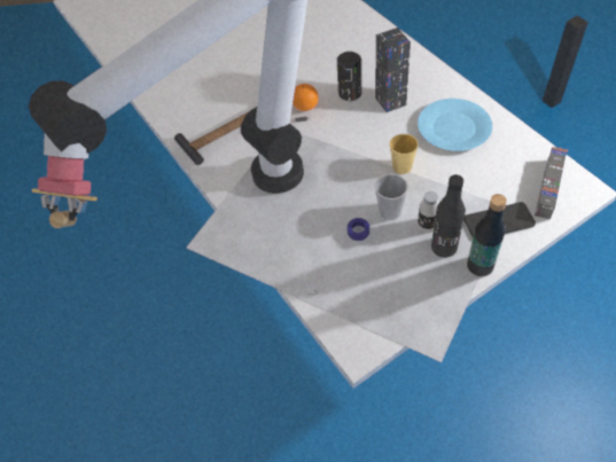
Is pixel (63, 110) nearer to the camera than pixel (114, 48), or the other way round? Reply in plain English.
The closer one is pixel (63, 110).

Camera distance of the cup at (403, 146)? (Unit: feet) Reply in plain English.
Maybe 4.9 ft.

Is the bottle at (449, 219) nearer the camera than the box at (391, 69), or is it the reverse? Reply in plain English.
The closer one is the bottle.

Q: distance between pixel (126, 367) and the box at (391, 69)? (Unit: feet) Reply in plain English.
That's roughly 4.7 ft.

Guess how far pixel (553, 136) is from the lens. (Unit: feet) Reply in plain English.
Pixel (553, 136) sits about 8.9 ft away.

What's the distance to the hammer at (205, 139) from the camera position? (Unit: feet) Reply in plain English.
That's 5.2 ft.

Say which is nearer to the lens: pixel (126, 367) or pixel (109, 54). Reply in plain English.
Pixel (109, 54) is closer to the camera.

Please report the distance between the lens and pixel (90, 95). (Unit: feet) Reply in plain English.
Maybe 3.7 ft.

